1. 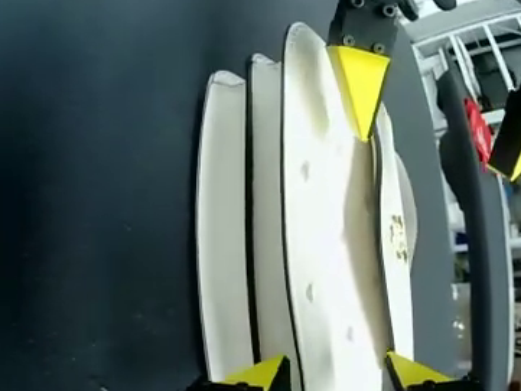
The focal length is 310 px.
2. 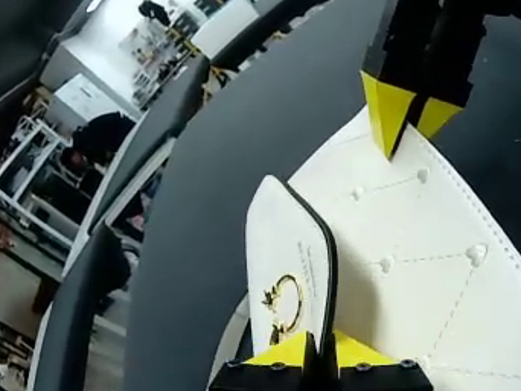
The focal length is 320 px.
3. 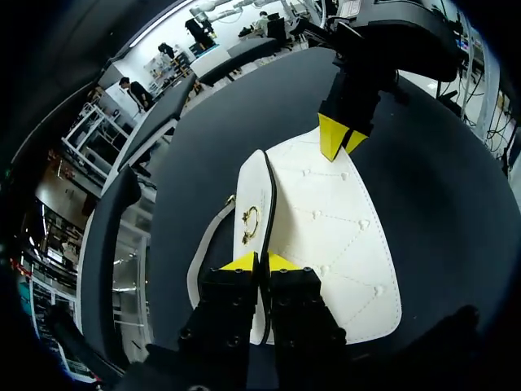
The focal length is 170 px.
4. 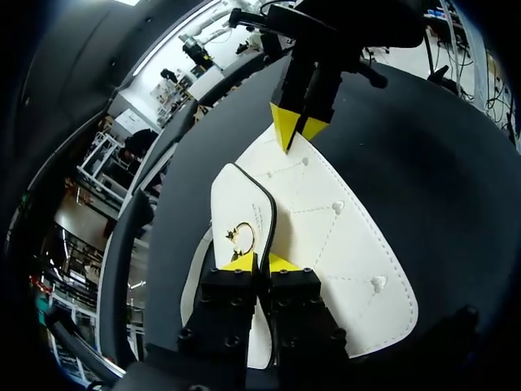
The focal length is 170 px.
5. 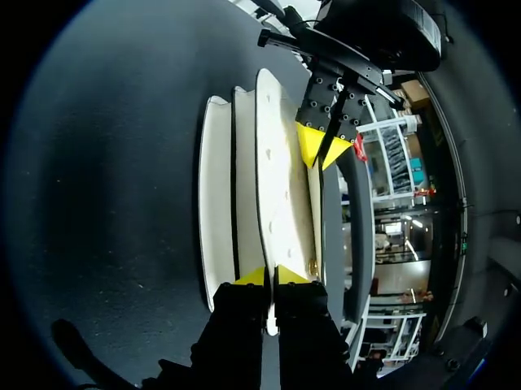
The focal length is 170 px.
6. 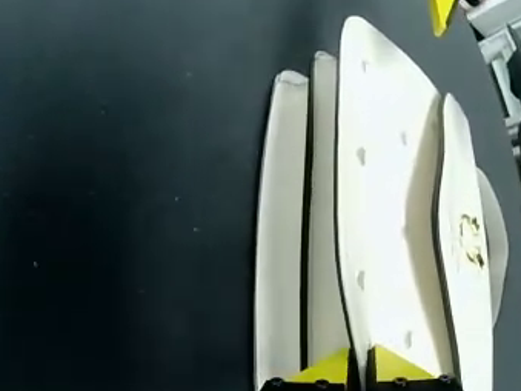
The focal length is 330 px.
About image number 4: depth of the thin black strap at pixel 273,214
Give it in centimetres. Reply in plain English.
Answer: It's 11.4 centimeters away.
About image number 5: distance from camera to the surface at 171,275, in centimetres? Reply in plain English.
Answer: The depth is 10.1 centimeters.
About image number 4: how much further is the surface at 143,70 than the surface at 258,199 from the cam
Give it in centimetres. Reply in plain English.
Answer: 322.3 centimeters behind.
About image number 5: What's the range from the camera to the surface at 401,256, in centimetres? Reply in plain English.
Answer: Maybe 355.2 centimeters.
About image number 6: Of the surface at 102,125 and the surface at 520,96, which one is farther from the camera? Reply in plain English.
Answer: the surface at 520,96
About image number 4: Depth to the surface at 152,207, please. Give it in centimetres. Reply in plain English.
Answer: The surface at 152,207 sits about 103.1 centimeters away.
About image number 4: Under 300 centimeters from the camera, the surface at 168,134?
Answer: Yes
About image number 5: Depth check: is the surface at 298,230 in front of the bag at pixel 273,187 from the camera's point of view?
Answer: No
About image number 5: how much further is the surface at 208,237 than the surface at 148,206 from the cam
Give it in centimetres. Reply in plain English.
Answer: 3.2 centimeters farther.
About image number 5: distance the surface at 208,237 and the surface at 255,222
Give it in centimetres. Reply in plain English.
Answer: ~4.0 centimeters
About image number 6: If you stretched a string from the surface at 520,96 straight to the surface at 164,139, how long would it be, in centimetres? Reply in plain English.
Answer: Approximately 108.1 centimeters.
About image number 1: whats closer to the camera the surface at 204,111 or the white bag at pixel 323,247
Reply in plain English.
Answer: The white bag at pixel 323,247 is closest.
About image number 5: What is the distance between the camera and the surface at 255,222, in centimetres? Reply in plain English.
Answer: Estimated at 12.6 centimeters.
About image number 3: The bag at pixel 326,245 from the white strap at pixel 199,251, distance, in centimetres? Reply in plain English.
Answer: Roughly 19.5 centimeters.
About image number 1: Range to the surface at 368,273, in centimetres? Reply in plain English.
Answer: I'd estimate 14.3 centimeters.
